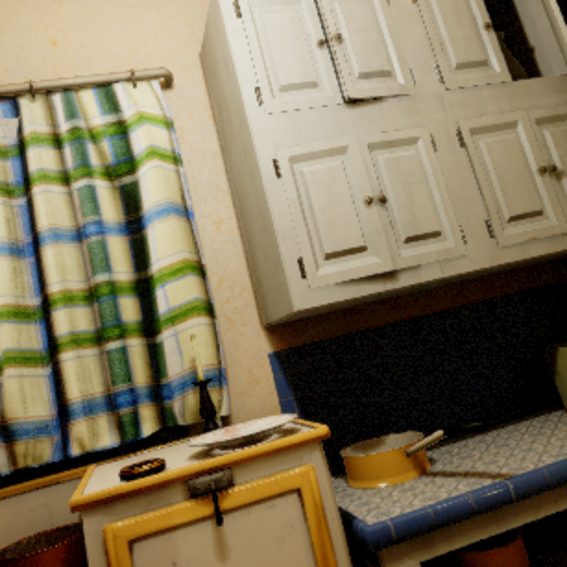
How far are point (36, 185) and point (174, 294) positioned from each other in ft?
2.00

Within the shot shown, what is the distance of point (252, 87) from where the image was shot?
1.81 m

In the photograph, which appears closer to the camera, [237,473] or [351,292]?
[237,473]

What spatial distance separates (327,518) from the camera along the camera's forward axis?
1509mm

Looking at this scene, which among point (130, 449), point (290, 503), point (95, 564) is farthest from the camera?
point (130, 449)

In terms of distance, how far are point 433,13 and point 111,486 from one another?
5.93 feet

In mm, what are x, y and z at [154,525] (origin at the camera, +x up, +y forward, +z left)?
(-528, 1397, 292)

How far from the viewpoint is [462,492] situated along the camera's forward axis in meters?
1.61

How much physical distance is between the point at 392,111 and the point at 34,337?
140 centimetres

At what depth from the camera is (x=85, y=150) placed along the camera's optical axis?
80.5 inches

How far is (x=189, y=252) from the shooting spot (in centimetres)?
207

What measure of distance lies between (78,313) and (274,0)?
48.6 inches

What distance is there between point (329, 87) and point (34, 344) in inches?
50.4

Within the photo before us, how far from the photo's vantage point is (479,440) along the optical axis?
2.13 metres

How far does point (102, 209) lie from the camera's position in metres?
2.04

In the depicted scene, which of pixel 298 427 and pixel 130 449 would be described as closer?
pixel 298 427

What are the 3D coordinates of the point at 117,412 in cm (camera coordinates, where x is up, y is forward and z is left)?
(-40, 196, 54)

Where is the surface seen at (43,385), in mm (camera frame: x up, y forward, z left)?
(-316, 1953, 780)

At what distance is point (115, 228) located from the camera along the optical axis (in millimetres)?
2069

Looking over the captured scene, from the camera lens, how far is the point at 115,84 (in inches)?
82.3

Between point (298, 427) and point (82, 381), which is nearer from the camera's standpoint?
point (298, 427)

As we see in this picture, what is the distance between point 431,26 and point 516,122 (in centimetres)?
45

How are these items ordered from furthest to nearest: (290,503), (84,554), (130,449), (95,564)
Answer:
(130,449) → (84,554) → (290,503) → (95,564)
